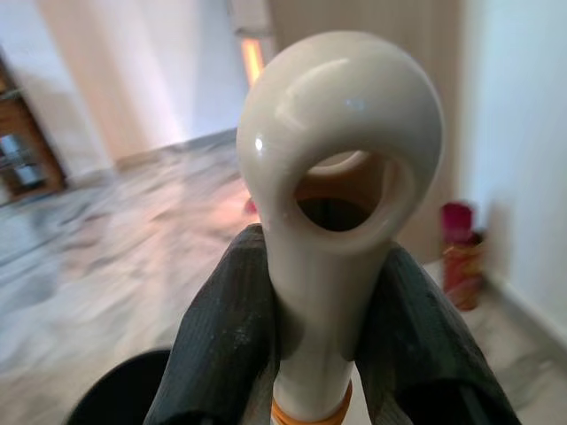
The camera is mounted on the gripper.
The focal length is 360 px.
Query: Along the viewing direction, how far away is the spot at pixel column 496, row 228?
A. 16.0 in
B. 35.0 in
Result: B
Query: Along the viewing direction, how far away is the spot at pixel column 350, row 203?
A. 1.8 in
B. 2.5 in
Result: B
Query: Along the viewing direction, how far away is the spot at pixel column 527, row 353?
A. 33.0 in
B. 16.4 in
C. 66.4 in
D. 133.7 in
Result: A
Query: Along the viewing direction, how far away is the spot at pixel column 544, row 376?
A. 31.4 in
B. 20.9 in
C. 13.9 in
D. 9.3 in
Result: A
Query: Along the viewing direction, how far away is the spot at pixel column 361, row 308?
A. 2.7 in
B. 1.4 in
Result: A
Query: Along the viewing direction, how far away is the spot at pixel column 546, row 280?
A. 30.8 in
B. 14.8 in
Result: A
